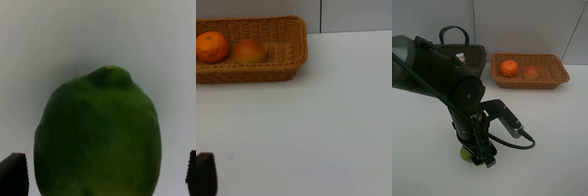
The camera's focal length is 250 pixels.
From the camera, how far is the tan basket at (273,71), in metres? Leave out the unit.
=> 0.484
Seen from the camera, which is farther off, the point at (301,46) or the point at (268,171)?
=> point at (301,46)
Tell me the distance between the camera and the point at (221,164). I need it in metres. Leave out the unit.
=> 0.402
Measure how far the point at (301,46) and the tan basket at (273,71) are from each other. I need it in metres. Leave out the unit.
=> 0.086
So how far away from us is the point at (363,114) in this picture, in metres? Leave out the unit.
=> 0.453
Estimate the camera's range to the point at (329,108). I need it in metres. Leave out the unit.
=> 0.468
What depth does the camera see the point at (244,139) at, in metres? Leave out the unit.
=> 0.432
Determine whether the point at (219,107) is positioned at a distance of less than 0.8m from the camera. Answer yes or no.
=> Yes
